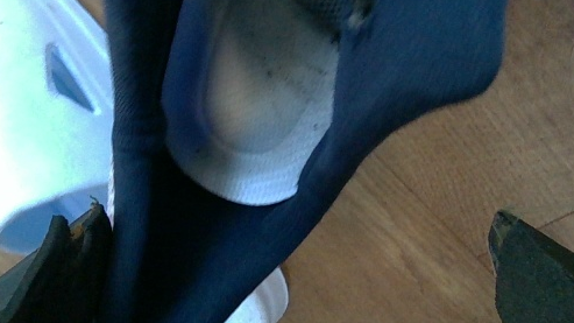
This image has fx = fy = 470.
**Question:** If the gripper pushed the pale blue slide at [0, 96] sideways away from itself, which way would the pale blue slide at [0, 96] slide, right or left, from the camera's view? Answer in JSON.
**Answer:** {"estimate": "left"}

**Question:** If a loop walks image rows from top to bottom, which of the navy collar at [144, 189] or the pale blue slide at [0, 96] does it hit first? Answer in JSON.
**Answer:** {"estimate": "the pale blue slide"}

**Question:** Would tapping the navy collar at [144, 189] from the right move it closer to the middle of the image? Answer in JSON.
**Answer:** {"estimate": "no"}

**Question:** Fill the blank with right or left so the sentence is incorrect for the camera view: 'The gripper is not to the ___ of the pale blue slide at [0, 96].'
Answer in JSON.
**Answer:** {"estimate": "right"}

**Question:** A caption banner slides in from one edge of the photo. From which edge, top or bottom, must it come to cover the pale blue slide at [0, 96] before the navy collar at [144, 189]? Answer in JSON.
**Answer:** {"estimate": "top"}

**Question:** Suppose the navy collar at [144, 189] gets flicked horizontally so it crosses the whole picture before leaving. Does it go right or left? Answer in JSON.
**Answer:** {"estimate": "right"}

